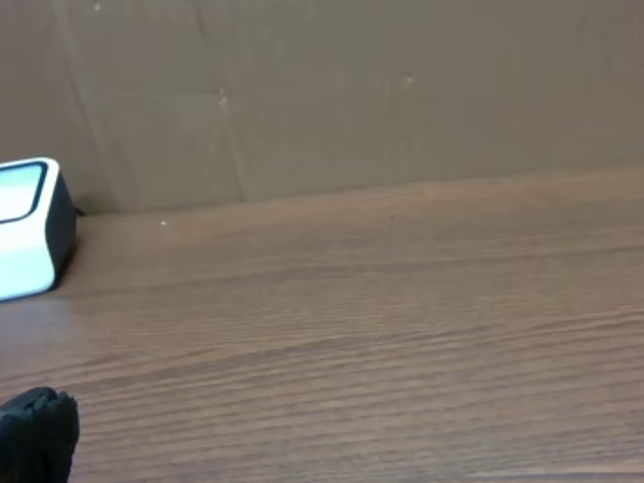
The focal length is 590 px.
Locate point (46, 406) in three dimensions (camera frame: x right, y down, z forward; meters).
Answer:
(-0.041, 0.025, 0.094)

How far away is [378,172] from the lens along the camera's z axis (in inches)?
25.25

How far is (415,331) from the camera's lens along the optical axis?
410mm

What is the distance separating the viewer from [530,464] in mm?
300

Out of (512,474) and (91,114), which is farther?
(91,114)

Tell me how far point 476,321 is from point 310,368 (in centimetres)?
12.0

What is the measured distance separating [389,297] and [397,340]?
0.178ft

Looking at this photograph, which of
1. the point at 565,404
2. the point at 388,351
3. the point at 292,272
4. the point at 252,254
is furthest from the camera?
the point at 252,254

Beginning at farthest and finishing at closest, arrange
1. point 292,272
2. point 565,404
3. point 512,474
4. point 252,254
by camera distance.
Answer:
point 252,254, point 292,272, point 565,404, point 512,474

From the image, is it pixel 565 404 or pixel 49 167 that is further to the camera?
pixel 49 167

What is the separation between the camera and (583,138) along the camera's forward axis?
1.979ft

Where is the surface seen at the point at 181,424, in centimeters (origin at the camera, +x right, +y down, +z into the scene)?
(-8.4, 11.0, 37.1)

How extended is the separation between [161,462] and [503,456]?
7.49 inches

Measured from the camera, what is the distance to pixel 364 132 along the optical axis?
2.036 feet

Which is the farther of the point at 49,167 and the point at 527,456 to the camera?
the point at 49,167

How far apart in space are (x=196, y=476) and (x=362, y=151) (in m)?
0.39

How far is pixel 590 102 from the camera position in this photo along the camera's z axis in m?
0.58

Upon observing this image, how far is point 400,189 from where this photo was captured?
2.064 feet

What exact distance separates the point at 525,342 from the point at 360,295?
0.440 ft

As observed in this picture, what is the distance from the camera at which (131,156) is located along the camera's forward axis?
2.156 ft

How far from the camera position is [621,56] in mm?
560

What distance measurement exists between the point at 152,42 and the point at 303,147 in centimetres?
18.3

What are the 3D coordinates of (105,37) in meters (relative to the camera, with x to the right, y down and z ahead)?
(-0.215, -0.205, 0.594)
